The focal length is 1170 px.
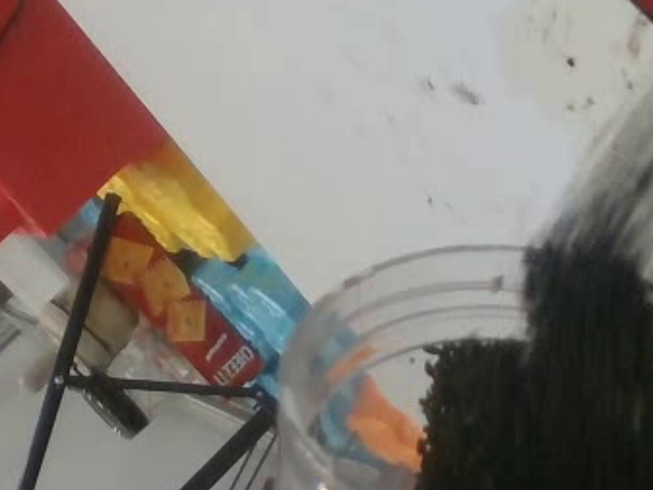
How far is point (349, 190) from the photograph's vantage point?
0.53m

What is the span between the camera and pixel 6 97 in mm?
851

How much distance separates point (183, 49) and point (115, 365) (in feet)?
2.16

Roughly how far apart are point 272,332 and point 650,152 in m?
0.72

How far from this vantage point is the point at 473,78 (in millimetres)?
392

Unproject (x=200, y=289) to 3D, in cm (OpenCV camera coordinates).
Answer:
(-12.2, 4.3, 113.1)

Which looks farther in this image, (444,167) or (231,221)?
(231,221)

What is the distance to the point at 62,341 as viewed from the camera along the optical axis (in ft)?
3.55

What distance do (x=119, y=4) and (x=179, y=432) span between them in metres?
1.26

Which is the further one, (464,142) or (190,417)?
(190,417)

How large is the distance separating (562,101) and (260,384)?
0.82m

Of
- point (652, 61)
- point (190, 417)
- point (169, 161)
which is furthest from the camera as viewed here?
point (190, 417)

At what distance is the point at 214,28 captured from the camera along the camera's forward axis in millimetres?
511

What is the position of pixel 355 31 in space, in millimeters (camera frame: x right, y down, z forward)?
(10, -76, 425)

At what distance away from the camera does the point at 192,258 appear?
1.13m

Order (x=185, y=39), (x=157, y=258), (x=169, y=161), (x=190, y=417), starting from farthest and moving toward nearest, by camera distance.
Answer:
1. (x=190, y=417)
2. (x=157, y=258)
3. (x=169, y=161)
4. (x=185, y=39)

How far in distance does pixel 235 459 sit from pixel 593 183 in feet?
2.57

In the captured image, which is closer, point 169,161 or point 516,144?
point 516,144

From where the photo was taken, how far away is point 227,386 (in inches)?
43.80

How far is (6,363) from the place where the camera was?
2457mm

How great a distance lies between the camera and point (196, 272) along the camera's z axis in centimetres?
113.2

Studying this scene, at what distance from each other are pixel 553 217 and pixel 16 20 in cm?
54.8

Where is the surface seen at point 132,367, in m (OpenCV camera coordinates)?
(-0.198, 0.125, 1.184)
